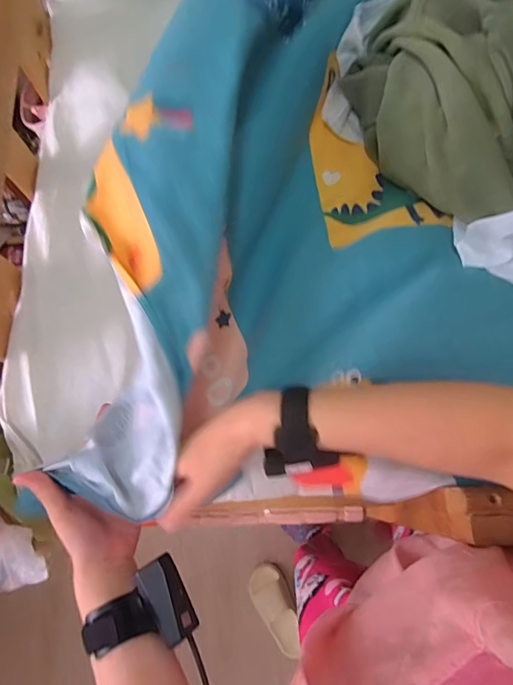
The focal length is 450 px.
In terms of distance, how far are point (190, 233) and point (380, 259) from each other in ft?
0.736

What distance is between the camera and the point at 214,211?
1.466 feet

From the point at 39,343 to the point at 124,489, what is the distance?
0.221m

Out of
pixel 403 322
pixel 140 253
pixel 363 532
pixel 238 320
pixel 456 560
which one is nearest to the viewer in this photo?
pixel 456 560

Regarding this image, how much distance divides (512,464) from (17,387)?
0.494 m

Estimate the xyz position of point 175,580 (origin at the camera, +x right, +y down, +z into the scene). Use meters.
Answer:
(-0.072, 0.211, 0.395)

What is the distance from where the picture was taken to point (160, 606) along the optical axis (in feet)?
1.266

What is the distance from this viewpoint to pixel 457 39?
0.478 meters

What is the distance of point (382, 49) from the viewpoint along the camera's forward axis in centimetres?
57.5

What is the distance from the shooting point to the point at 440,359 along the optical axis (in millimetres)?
470

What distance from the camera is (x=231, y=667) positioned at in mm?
1147

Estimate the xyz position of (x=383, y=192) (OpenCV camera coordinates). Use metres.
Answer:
(0.171, -0.202, 0.601)

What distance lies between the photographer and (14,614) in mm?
1344

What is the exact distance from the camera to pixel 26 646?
1.361 meters

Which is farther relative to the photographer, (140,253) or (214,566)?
(214,566)

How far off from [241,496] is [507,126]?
505mm

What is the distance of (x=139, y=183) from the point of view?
0.437m

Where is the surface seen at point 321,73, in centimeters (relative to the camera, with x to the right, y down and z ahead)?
(8.7, -35.8, 59.6)

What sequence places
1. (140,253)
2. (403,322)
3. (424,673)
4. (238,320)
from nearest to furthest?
(424,673) < (140,253) < (403,322) < (238,320)

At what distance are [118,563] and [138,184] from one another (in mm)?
361

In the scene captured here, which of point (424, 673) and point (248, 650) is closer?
point (424, 673)

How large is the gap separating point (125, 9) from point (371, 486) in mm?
749
